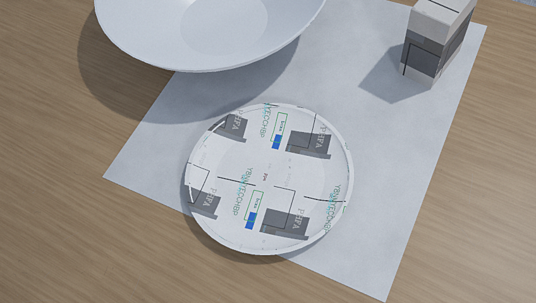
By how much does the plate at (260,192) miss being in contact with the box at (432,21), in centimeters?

9 cm

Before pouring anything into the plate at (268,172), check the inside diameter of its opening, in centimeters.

14 cm

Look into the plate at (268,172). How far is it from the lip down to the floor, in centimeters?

1 cm

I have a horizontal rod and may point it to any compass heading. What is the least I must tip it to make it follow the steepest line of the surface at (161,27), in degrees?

36°

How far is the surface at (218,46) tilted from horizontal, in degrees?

0°

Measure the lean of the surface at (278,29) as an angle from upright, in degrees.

53°

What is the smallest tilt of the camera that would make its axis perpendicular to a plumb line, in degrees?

60°

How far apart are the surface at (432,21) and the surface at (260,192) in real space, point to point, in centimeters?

20 cm

